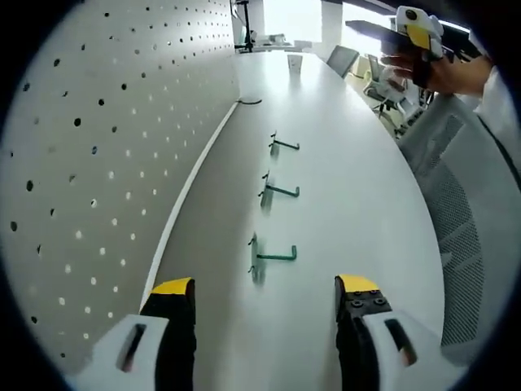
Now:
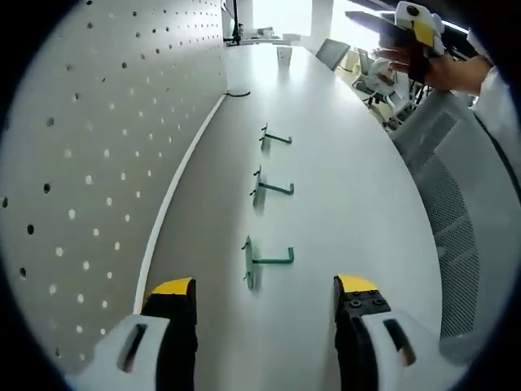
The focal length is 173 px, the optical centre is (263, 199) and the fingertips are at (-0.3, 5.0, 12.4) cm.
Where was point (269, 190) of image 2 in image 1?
[276, 192]
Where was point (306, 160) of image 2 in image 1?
[313, 165]
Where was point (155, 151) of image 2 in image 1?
[171, 153]
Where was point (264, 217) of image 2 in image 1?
[271, 218]
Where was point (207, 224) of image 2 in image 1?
[217, 223]
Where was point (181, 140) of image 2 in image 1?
[196, 144]
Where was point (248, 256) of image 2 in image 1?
[253, 251]
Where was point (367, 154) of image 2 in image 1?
[373, 160]
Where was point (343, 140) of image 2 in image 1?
[350, 146]
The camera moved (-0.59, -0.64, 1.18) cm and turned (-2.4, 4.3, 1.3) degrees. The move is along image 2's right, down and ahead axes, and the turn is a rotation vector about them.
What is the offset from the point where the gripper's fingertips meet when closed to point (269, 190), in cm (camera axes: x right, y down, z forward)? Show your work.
Match in image 1: (276, 192)
Lens distortion: small
Without the rotation = (276, 192) rotated by (2.4, -4.3, -1.3) degrees = (263, 185)
Parallax in x = 263 − 269 = -6 px, too small to triangulate
Estimated depth ≈ 18.9 cm
Right of the camera = (x − centre x) × depth / focal length = (269 − 263) × 18.9 / 173 = 0.7 cm
Down from the camera = (y − centre y) × depth / focal length = (190 − 199) × 18.9 / 173 = -1.0 cm
From the fingertips = (right, down, depth) − fingertips = (0.7, -1.0, 18.9) − (-0.3, 5.0, 12.4) = (1.0, -6.0, 6.5) cm
Between the fingers? no
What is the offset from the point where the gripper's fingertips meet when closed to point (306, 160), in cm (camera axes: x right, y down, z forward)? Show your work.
Match in image 1: (313, 165)
Lens distortion: small
Without the rotation = (313, 165) rotated by (2.4, -4.3, -1.3) degrees = (299, 157)
Parallax in x = 299 − 306 = -7 px, too small to triangulate
Estimated depth ≈ 21.6 cm
Right of the camera ≈ 5.6 cm
Down from the camera ≈ -5.1 cm
From the fingertips = (right, down, depth) − fingertips = (5.6, -5.1, 21.6) − (-0.3, 5.0, 12.4) = (5.9, -10.1, 9.2) cm
Between the fingers? no
